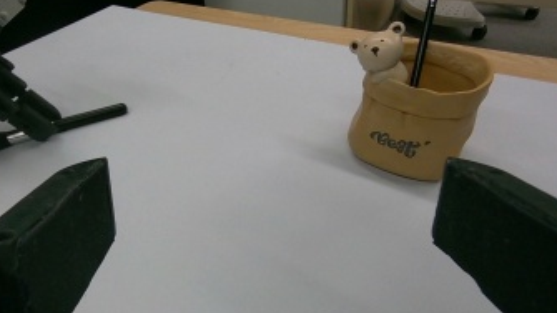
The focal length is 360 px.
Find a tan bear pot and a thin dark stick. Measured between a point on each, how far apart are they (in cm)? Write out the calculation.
Tan bear pot: pixel (413, 122), depth: about 23.2 cm
Thin dark stick: pixel (421, 54), depth: about 25.6 cm
Offset in the image plane: about 5.3 cm
Depth offset = 25.6 - 23.2 = 2.4 cm
Straight-line distance = sqrt(offset in the image plane^2 + depth offset^2) = sqrt(5.3^2 + 2.4^2) = 5.8 cm
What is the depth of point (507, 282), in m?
0.073
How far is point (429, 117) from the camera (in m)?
0.225
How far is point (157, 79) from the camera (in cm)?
43.2
